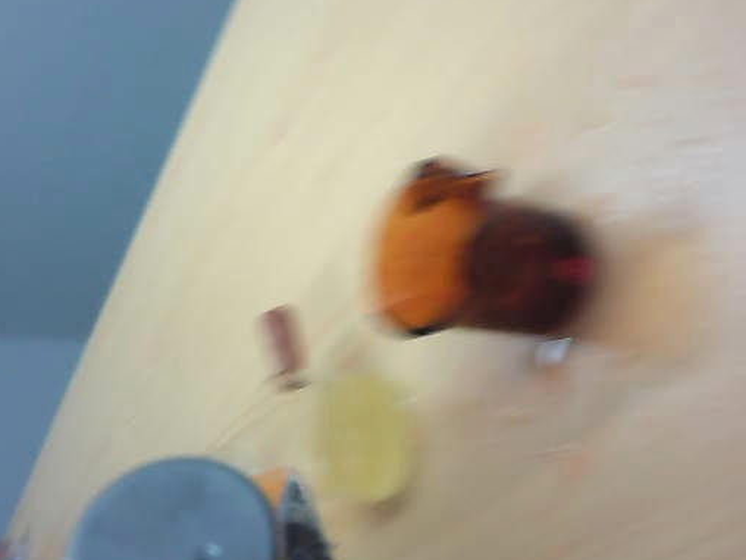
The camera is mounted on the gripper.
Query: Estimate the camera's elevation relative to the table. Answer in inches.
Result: 8.3 inches.
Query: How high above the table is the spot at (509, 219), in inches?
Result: 1.6 inches.
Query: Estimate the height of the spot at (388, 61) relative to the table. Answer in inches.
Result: 0.0 inches.
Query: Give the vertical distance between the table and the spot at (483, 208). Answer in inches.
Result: 2.3 inches.
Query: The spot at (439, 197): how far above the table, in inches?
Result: 2.2 inches.
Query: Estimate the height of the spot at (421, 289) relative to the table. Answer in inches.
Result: 2.1 inches.
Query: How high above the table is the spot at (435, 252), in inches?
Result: 1.9 inches.
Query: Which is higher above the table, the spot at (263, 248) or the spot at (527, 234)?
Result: The spot at (527, 234).
